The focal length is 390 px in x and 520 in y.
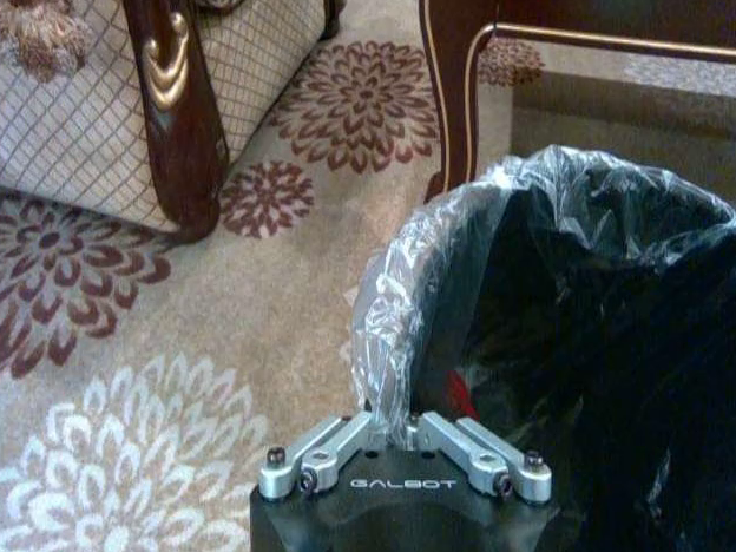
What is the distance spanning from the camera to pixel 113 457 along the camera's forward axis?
1.779 ft

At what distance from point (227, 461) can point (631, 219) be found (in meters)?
0.526

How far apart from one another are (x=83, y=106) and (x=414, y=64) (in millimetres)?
859

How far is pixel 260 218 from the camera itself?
0.816 m

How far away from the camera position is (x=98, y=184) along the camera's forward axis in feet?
2.209

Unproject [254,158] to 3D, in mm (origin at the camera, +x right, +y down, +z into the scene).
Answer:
(-276, -215, 928)

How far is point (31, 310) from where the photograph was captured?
0.689 metres

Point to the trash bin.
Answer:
(556,347)

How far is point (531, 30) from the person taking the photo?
560 millimetres

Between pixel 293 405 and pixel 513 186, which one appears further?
pixel 293 405

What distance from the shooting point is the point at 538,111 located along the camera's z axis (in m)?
1.009

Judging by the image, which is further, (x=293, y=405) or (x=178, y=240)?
(x=178, y=240)

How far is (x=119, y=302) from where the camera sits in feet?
2.292

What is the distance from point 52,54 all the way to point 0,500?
1.457 ft

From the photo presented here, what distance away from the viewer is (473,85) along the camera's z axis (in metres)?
0.631

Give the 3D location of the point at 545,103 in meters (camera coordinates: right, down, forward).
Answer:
(0.488, -0.357, 1.034)

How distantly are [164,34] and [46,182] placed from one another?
34.1cm

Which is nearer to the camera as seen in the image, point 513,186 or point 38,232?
point 513,186
